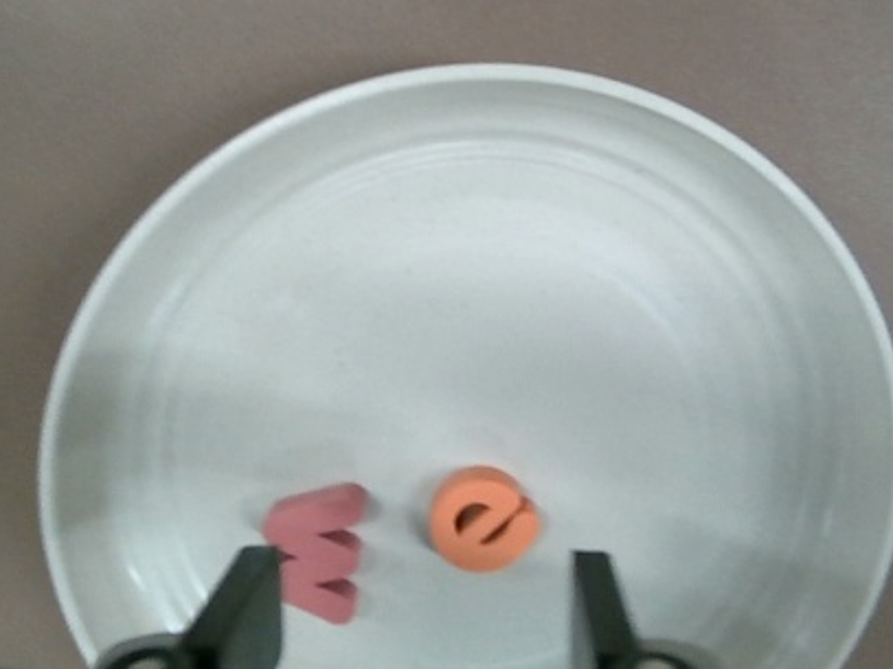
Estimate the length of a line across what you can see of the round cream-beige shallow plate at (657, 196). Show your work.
Actual size ≈ 19.2 cm
Edge pixels: (64, 612), (854, 261)
Apparent size = √((854 − 64)² + (612 − 261)²) = 864 px
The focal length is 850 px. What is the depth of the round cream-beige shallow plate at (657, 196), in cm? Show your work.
Distance = focal length × actual size / apparent size = 850 × 19.2 / 864 = 18.9 cm
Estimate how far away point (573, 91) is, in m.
0.175
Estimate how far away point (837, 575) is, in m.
0.210
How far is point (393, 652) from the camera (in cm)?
22.3
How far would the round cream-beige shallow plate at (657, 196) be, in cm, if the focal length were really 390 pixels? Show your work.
Distance = focal length × actual size / apparent size = 390 × 19.2 / 864 = 8.7 cm
